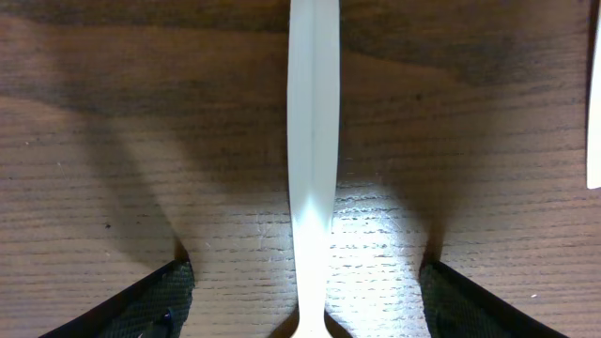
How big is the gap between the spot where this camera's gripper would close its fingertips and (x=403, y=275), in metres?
0.033

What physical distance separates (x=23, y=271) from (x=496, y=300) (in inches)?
5.35

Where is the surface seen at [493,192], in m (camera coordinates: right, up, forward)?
(0.052, -0.006, 0.083)

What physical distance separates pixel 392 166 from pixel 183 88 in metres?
0.055

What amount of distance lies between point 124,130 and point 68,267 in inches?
2.17

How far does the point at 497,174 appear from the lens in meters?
0.081

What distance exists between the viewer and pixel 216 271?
0.097 metres

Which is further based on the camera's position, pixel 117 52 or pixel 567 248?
pixel 567 248

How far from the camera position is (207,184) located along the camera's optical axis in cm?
8.3

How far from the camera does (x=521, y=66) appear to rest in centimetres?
6.8

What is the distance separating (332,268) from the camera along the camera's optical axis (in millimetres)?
96

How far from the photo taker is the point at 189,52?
0.067m

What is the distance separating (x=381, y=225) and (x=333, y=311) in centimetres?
3.9

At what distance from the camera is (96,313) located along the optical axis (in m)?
0.061

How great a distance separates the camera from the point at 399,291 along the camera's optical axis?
0.101 meters

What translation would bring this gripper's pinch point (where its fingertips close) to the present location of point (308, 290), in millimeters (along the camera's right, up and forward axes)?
(3, -4, 1)

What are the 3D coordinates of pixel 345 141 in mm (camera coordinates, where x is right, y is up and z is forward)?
(11, 7, 77)

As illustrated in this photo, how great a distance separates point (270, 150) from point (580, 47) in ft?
0.241

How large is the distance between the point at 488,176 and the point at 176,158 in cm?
8.3

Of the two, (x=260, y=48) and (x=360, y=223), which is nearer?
(x=260, y=48)

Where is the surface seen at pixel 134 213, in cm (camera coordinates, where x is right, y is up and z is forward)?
(-4.8, -1.3, 8.7)

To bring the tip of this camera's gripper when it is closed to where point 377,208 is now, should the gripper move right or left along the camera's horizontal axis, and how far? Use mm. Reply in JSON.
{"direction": "right", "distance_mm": 22}

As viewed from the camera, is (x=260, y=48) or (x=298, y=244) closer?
(x=260, y=48)

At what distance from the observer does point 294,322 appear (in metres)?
0.108
